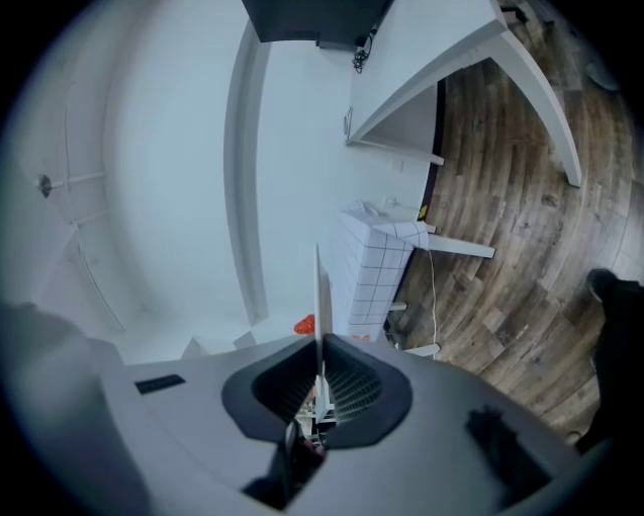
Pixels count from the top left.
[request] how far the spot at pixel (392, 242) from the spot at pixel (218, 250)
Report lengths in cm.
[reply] around 107.0 cm
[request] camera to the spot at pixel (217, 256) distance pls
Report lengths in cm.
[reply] around 97.5 cm
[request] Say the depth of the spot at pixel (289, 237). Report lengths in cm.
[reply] around 108.4 cm
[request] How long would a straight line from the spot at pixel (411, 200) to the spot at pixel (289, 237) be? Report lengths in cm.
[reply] around 94.4 cm
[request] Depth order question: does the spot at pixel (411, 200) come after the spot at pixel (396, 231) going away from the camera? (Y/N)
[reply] Y
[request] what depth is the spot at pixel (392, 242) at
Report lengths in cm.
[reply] around 43.7 cm
